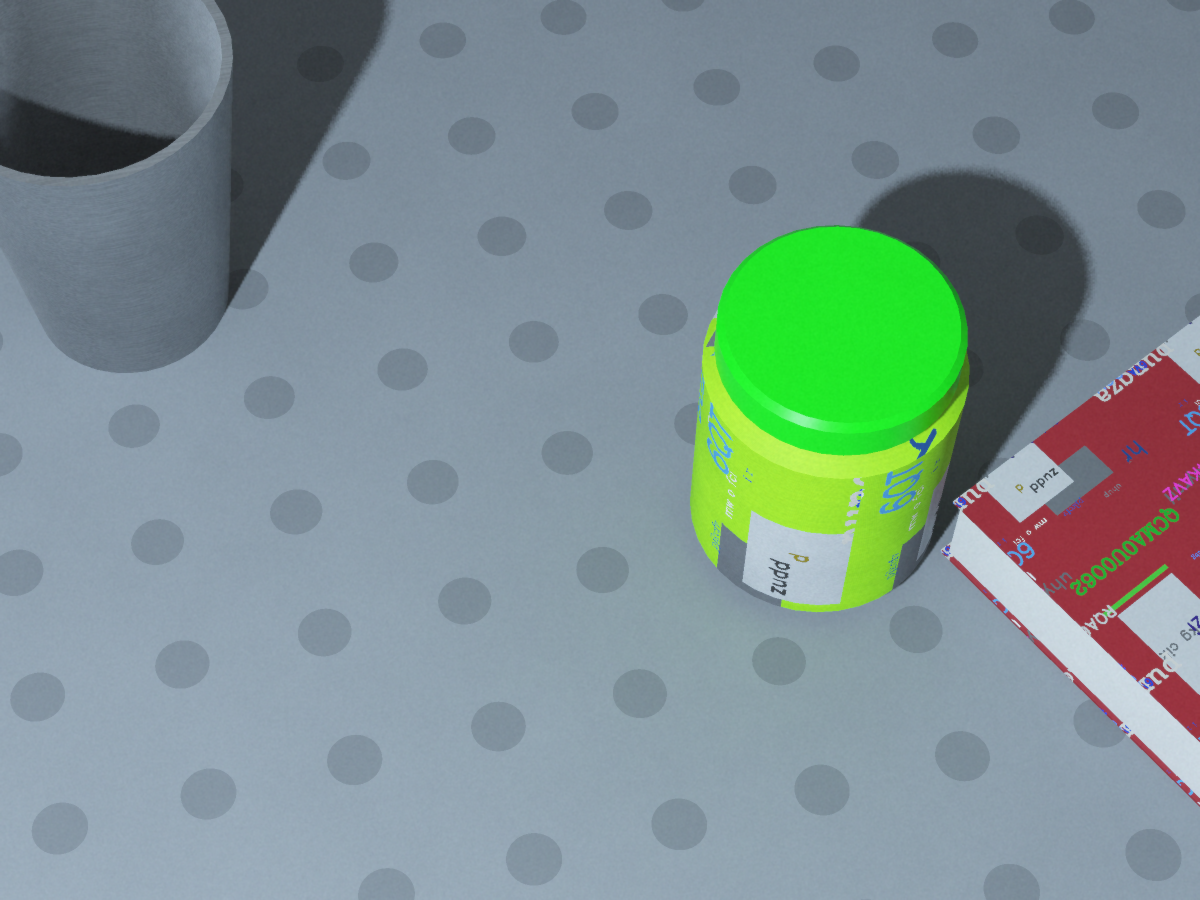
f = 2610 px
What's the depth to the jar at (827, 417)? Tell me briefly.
About 67.7 centimetres from the camera.
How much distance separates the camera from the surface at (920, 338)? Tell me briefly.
Maybe 69.0 centimetres.
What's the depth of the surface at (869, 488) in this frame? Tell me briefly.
It's roughly 69.6 centimetres from the lens.
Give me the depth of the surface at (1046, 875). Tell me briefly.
Estimated at 72.0 centimetres.
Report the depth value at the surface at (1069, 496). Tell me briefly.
About 74.9 centimetres.
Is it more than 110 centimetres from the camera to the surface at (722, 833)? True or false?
false
